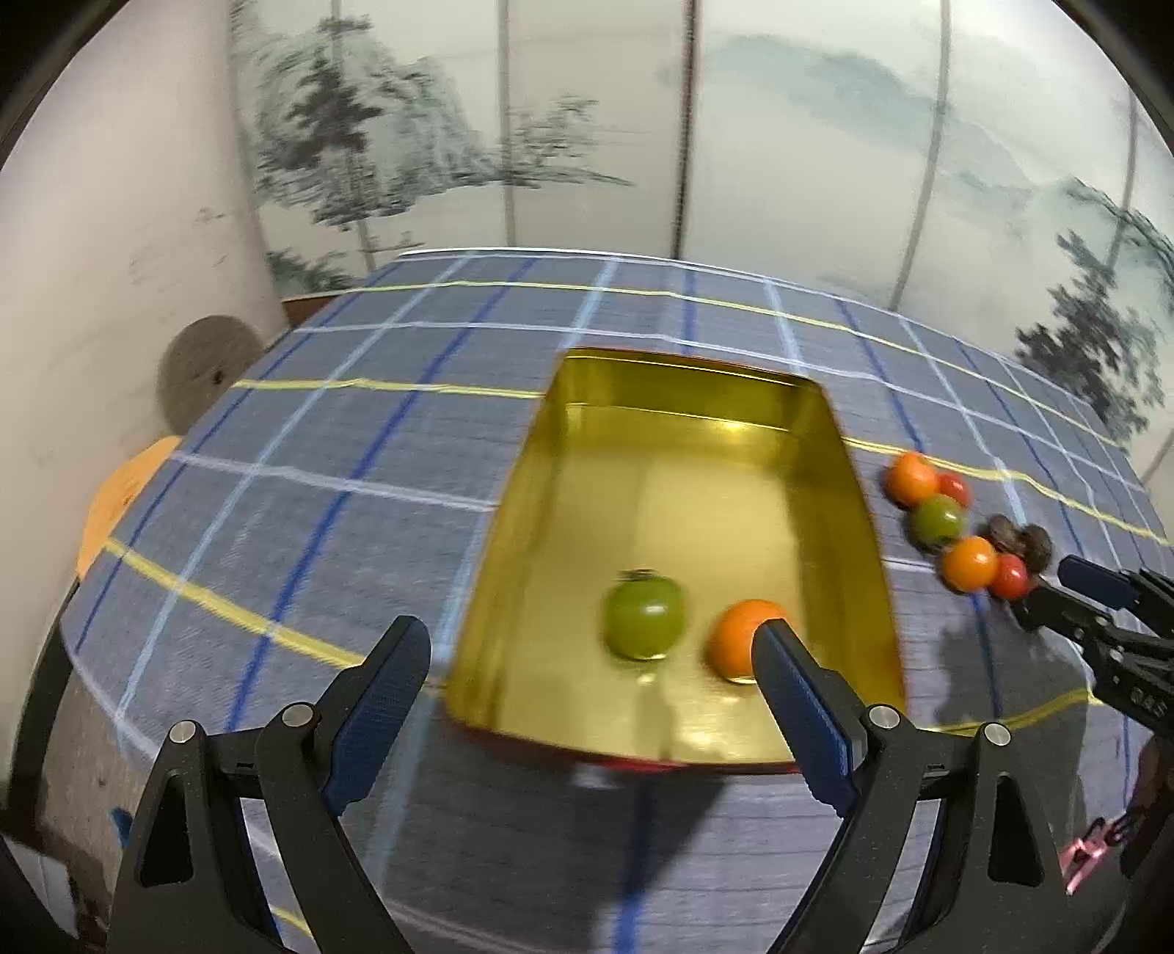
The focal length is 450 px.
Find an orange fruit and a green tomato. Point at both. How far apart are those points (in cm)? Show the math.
Orange fruit: at (727, 650), depth ≈ 17.4 cm
Green tomato: at (646, 604), depth ≈ 18.1 cm
Difference in the image plane ≈ 4.0 cm
Depth difference = 18.1 − 17.4 = 0.7 cm
Distance = √(difference in the image plane² + depth difference²) = √(4.0² + 0.7²) = 4.1 cm
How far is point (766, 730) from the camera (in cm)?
17.0
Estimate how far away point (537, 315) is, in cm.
42.0
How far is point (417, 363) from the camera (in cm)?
36.3
